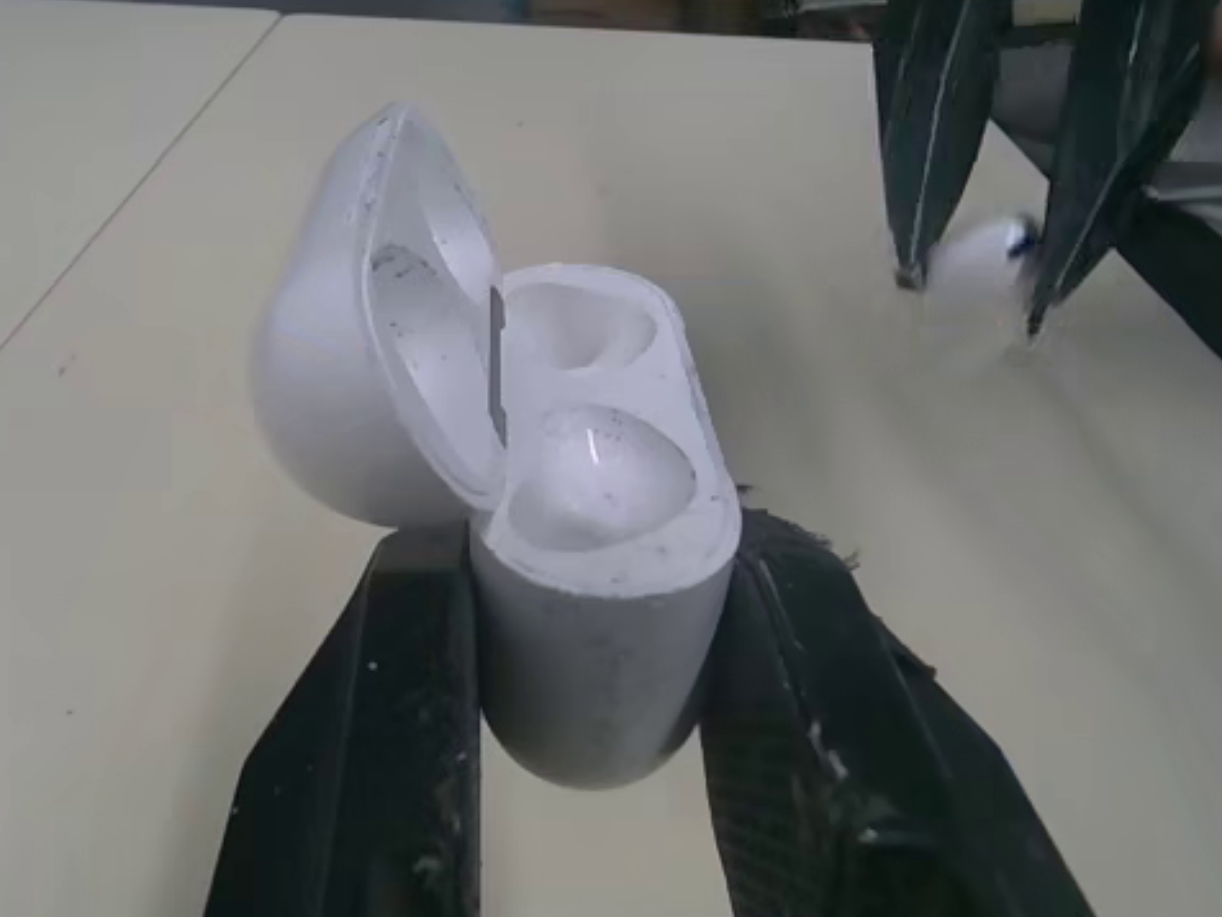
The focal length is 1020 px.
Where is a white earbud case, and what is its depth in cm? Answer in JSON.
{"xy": [589, 527], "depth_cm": 7.7}
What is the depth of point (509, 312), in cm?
10.2
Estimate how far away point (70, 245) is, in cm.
38.0
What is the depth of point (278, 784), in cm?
6.2
